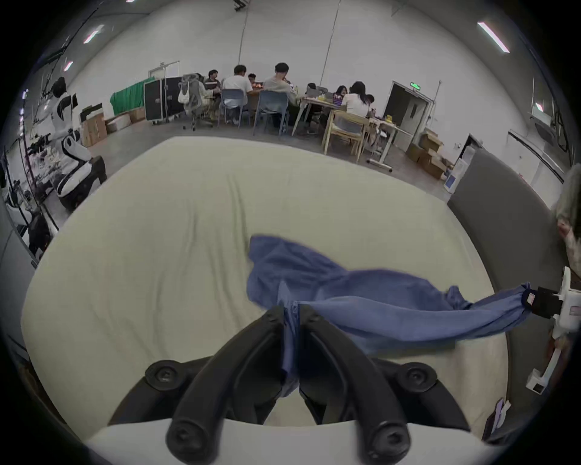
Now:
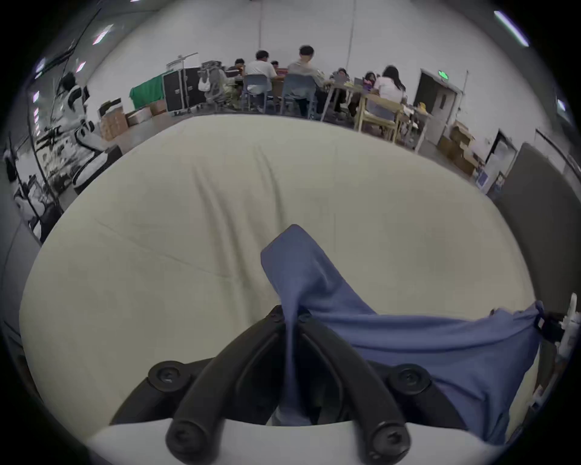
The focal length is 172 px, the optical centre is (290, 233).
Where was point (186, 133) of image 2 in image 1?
[172, 156]
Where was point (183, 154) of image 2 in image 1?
[173, 178]
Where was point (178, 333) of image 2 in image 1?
[185, 294]
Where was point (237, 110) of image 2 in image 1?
[213, 122]
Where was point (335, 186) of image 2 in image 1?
[283, 205]
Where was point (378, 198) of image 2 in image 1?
[314, 211]
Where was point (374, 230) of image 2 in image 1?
[306, 233]
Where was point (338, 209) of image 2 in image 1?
[282, 220]
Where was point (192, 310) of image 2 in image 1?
[194, 280]
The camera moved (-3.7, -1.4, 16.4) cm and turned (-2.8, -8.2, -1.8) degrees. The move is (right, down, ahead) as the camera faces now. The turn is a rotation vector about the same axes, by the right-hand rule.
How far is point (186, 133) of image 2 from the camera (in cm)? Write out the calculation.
In image 1: (172, 156)
Lens distortion: too large to triangulate
Depth ≈ 54.5 cm
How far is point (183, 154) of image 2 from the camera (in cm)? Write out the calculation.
In image 1: (173, 178)
Lens distortion: too large to triangulate
Depth ≈ 40.0 cm
